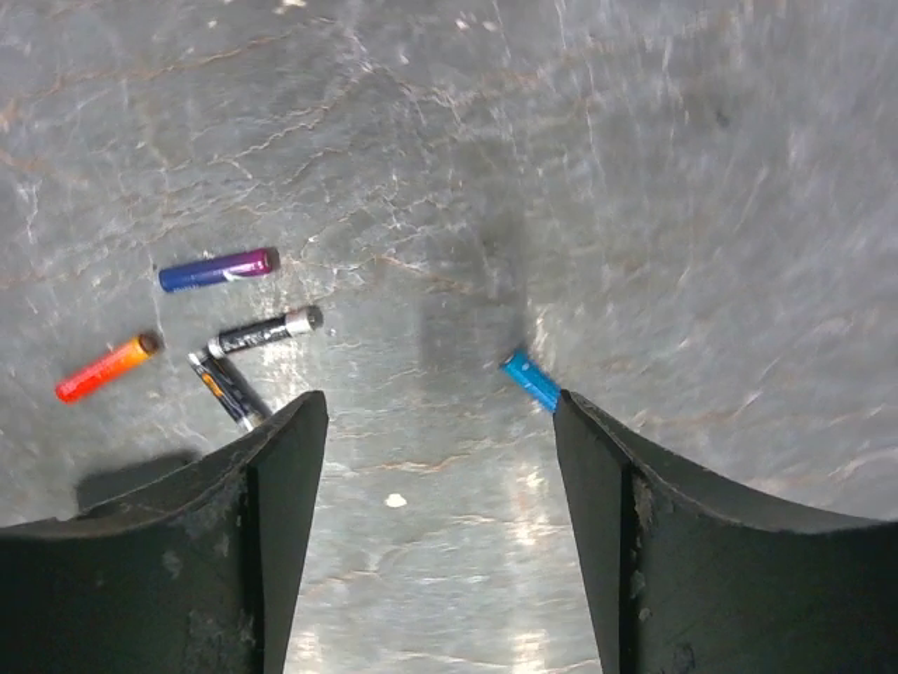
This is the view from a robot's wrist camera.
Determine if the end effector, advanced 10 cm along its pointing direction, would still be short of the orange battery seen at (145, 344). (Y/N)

N

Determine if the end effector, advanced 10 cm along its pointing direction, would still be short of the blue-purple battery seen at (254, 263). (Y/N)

N

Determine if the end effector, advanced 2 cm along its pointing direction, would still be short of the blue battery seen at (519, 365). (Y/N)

Y

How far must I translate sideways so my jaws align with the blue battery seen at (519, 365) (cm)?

right by 3.2 cm

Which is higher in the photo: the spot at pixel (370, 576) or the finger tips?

the finger tips

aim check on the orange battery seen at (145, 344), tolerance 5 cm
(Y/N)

N

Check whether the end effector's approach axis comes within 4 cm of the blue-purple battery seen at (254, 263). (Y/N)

N

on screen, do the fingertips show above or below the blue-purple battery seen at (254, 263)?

below

